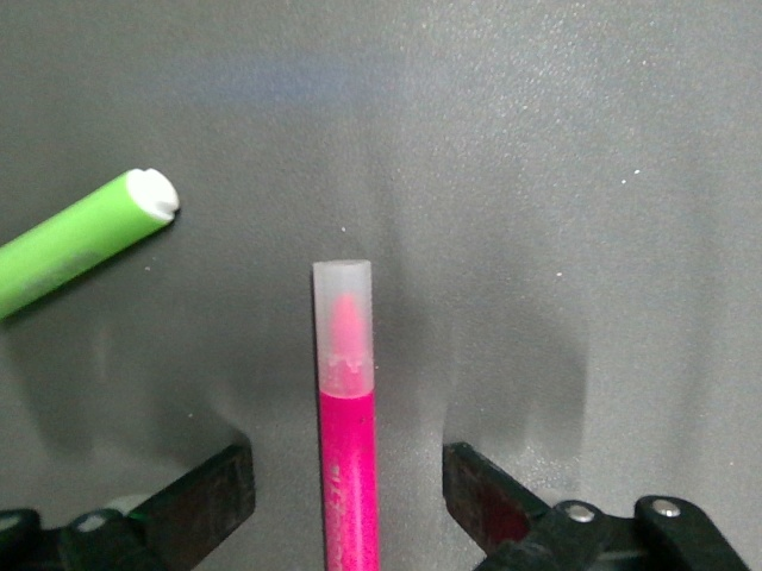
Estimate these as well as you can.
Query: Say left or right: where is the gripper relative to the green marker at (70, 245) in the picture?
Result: Right.
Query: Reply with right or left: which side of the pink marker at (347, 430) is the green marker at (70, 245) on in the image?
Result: Left.
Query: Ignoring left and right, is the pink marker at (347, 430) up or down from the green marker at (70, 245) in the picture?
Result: Down.
